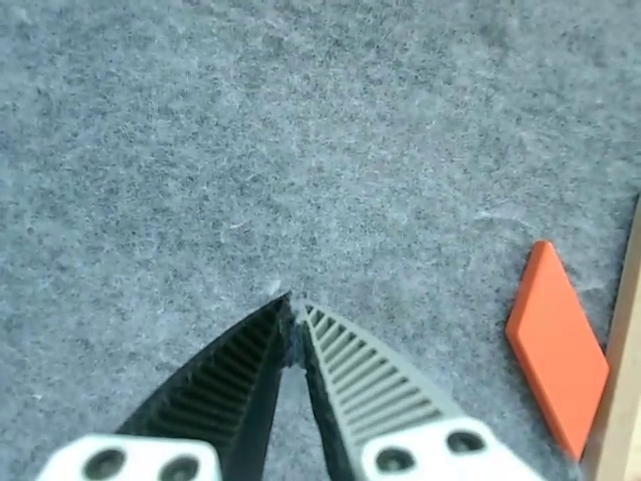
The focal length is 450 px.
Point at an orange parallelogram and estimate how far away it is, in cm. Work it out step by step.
Position in the image: (551, 336)
Edge pixels: (522, 367), (593, 334)
Span in pixels = sqrt((593 - 522)^2 + (367 - 334)^2) = 78 px
Physical span: about 2.6 cm
Depth = focal length * physical span / span in pixels = 450 * 2.6 / 78 = 15.0 cm
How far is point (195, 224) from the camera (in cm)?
16.0
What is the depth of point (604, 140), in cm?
16.4
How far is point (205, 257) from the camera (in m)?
0.160
